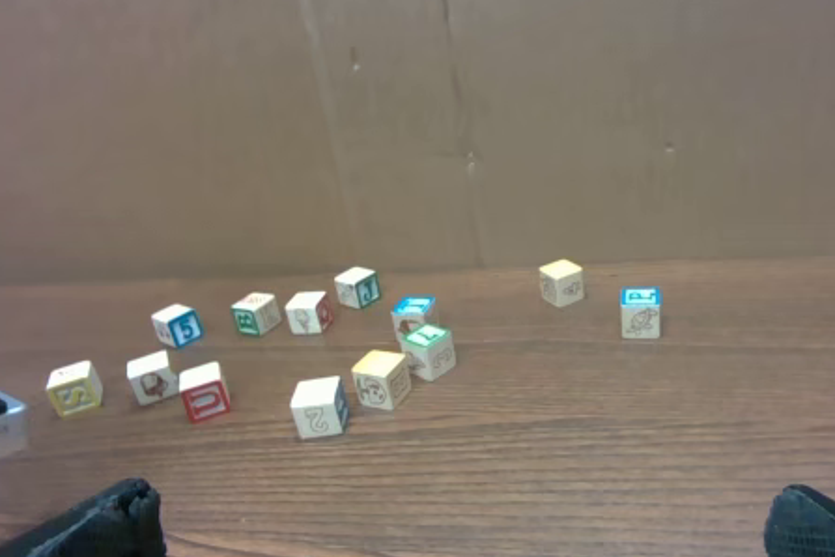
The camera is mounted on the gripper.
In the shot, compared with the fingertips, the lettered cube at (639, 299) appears higher.
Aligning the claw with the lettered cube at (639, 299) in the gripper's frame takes 0.124 metres right and 0.133 metres down.
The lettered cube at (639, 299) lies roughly 0.402 metres from the fingertips.
